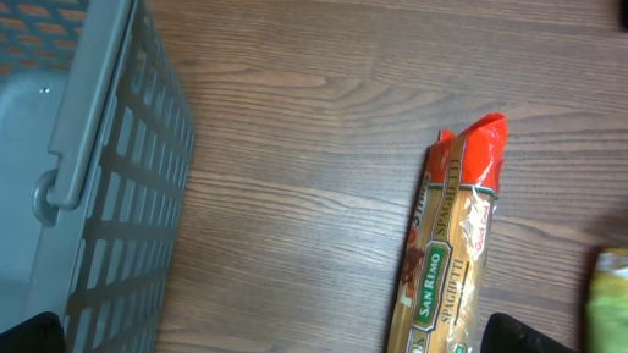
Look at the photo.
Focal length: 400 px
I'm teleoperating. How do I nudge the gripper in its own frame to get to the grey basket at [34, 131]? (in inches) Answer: left by 10.3in, then down by 2.3in, then forward by 14.1in
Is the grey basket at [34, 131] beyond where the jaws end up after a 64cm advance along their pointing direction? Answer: nope
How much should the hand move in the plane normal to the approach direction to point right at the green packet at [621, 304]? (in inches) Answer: right by 12.1in, then down by 6.4in
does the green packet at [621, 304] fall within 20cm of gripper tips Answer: nope
